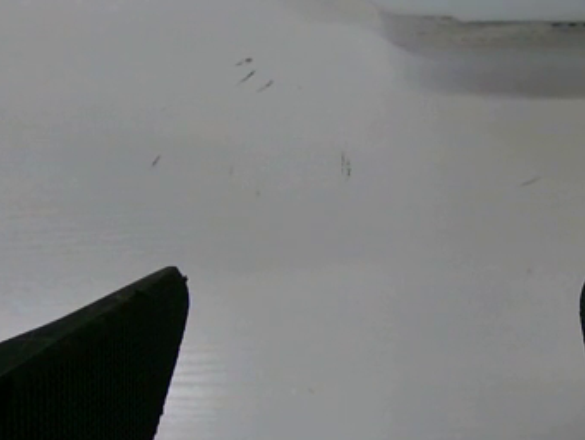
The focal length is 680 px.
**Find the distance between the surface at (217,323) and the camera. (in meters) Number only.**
0.408

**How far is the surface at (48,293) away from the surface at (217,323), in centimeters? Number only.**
9.9

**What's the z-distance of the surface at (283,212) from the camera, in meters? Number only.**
0.424

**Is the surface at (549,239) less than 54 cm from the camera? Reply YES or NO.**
YES

